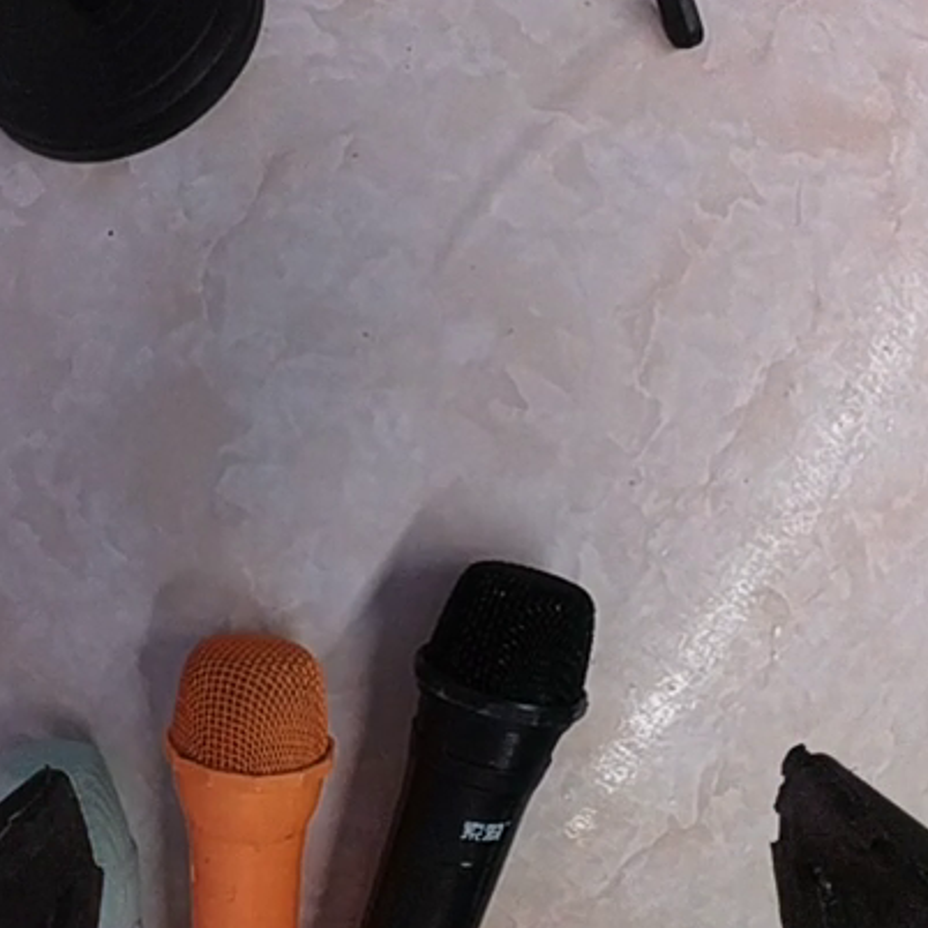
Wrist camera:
(1) Gripper to the right of the black microphone near (504, 661)? True or false?
Solution: False
(2) Looking at this photo, which direction (right or left) should the gripper shift to avoid the orange microphone near (248, 746)?
Solution: Right
